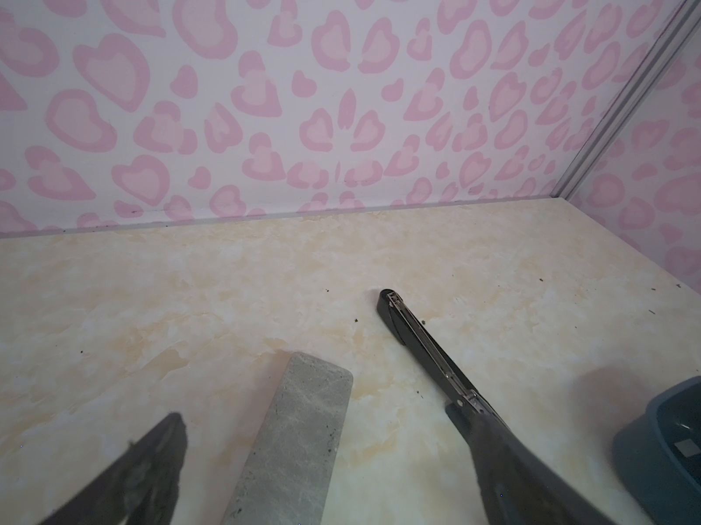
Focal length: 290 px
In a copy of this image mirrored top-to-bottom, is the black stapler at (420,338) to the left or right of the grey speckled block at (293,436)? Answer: right
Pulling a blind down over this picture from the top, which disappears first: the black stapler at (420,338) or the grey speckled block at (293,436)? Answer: the black stapler
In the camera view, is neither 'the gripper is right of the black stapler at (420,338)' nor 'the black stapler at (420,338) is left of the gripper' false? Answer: no
